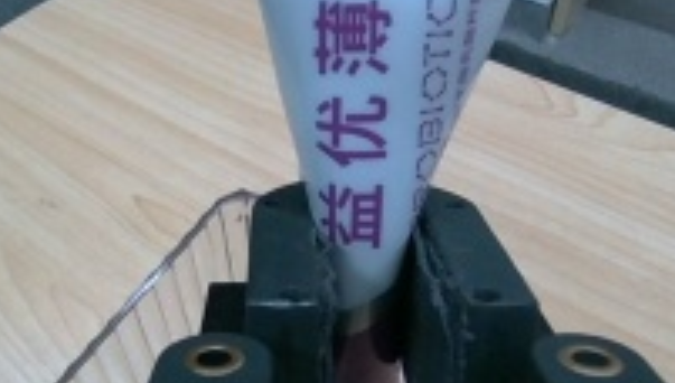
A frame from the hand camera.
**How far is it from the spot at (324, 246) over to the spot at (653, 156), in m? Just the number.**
0.30

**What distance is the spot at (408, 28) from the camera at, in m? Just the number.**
0.07

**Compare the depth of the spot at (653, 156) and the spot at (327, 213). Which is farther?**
spot at (653, 156)

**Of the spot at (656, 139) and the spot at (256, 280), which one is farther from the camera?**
spot at (656, 139)

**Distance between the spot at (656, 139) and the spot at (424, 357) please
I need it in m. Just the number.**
0.30

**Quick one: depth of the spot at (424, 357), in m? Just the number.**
0.09

